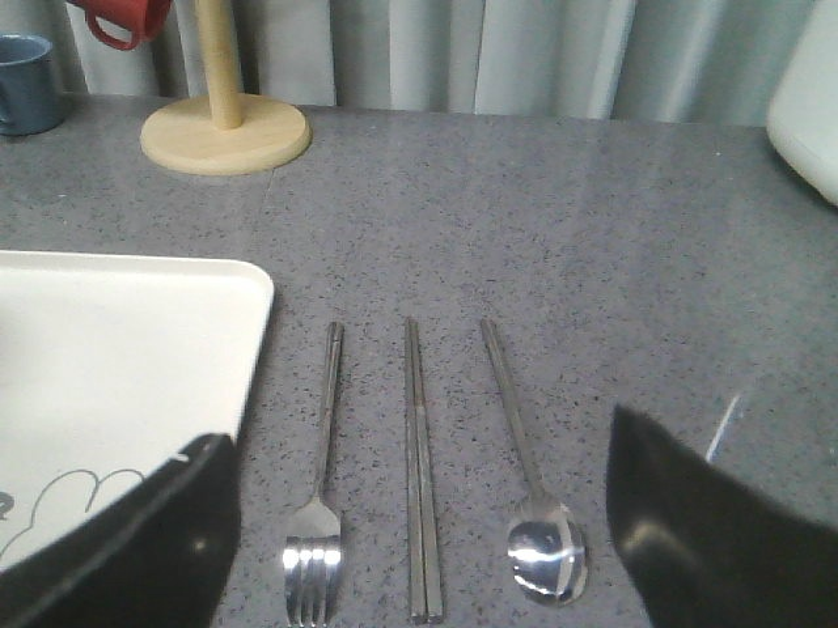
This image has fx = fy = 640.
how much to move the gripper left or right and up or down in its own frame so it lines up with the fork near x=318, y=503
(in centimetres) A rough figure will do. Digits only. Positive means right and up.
-5, -12

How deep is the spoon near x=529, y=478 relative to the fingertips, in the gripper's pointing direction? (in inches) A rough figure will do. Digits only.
7

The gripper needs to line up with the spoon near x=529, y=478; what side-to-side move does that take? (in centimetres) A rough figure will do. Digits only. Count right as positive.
+5

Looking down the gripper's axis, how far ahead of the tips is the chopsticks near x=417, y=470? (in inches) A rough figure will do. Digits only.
7

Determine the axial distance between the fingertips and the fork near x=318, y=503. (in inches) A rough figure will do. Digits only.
6

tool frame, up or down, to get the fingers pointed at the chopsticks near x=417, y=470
down

